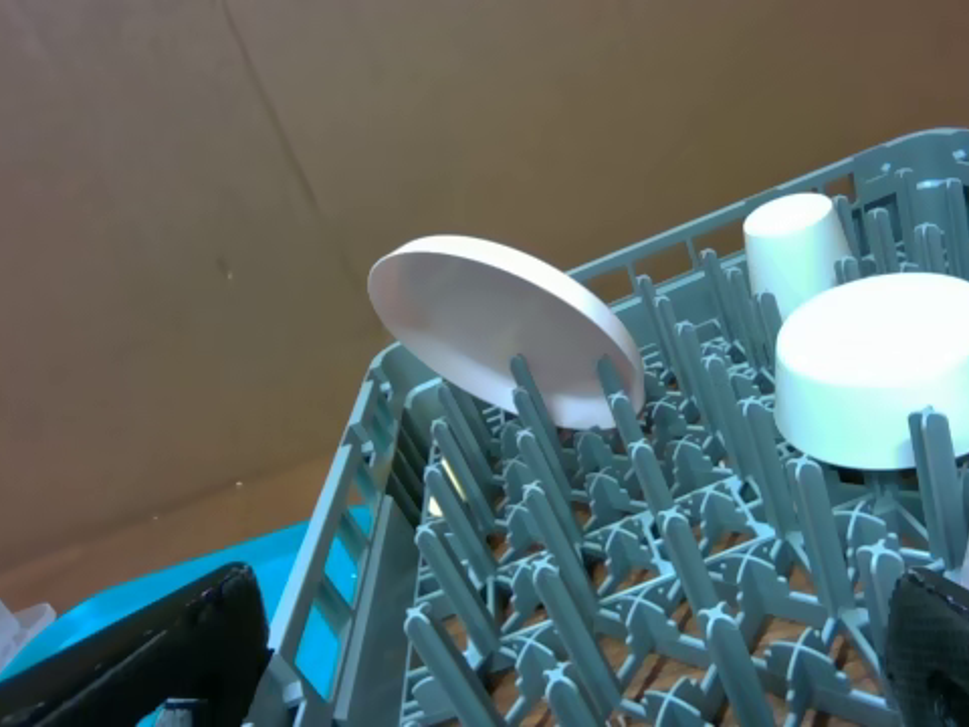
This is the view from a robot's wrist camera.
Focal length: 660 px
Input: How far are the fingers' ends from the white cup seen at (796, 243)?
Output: About 354 mm
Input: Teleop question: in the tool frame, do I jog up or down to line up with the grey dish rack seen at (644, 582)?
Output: Down
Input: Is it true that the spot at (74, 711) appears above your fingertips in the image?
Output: No
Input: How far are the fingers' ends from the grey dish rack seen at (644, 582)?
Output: About 253 mm
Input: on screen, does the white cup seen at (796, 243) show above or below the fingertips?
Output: Above
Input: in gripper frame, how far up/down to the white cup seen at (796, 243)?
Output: Down by 30 mm
